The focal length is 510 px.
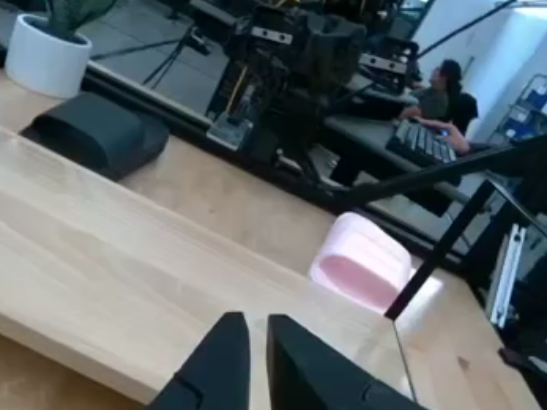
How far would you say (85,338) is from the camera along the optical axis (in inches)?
9.64

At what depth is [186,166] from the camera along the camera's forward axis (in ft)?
2.16

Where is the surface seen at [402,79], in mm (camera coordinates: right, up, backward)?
(133, 130, -566)

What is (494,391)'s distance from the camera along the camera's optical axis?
0.52 meters

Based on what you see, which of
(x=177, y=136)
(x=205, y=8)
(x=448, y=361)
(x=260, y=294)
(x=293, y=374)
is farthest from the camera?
(x=205, y=8)

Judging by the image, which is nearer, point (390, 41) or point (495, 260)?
point (390, 41)

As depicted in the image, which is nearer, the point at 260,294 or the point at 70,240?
the point at 70,240

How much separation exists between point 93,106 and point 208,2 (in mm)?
778

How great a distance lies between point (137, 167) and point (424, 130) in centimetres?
100.5

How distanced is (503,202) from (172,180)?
48.2 cm

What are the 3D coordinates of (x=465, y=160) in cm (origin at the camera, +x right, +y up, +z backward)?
(26.0, 6.0, -74.2)

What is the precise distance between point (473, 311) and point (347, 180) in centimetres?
45.6

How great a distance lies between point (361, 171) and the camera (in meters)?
1.09

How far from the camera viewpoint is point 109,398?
10.78 inches

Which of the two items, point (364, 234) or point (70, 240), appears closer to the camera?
point (70, 240)

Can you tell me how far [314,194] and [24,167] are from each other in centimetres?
46.9

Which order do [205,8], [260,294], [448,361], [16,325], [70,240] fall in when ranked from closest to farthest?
[16,325]
[70,240]
[260,294]
[448,361]
[205,8]

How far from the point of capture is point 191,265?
1.179 feet

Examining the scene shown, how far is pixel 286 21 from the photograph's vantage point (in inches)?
23.13

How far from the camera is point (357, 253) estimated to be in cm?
51.8

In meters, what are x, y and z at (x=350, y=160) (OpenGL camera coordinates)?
(0.153, 0.090, -1.082)

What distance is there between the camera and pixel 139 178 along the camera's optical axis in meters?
0.56
